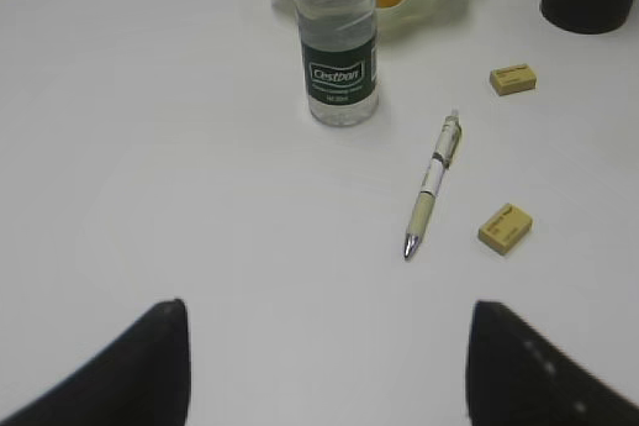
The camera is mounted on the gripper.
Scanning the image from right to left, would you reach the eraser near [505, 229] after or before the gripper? before
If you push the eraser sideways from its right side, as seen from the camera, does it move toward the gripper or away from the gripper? toward the gripper
